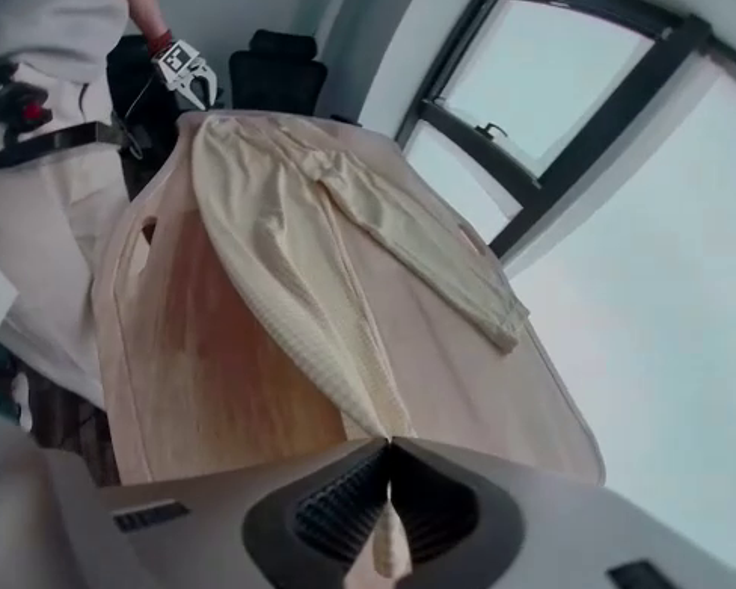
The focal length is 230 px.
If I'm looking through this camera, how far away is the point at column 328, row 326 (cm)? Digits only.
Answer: 25.8
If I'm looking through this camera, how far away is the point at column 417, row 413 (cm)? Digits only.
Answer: 24.4
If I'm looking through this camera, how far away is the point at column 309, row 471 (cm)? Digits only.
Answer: 6.6
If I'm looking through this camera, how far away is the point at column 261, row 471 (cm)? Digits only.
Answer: 6.2
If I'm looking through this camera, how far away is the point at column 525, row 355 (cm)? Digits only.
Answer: 37.8
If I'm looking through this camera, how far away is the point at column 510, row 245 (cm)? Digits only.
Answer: 73.0
